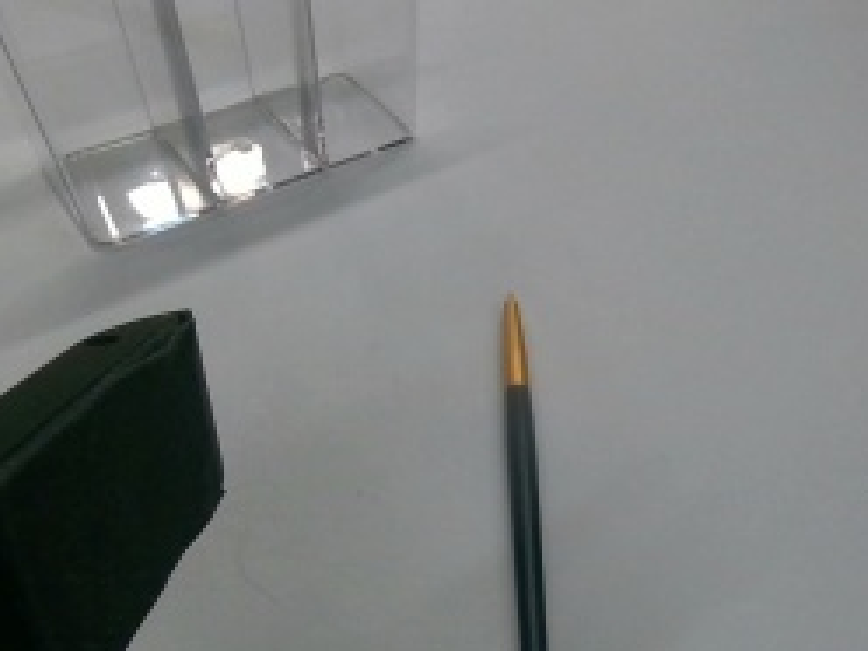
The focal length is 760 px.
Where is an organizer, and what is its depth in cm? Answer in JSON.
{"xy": [197, 99], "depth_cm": 23.0}
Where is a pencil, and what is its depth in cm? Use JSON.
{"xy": [519, 376], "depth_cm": 22.5}
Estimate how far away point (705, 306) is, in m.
0.26
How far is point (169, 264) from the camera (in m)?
0.25
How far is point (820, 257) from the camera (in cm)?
27.7
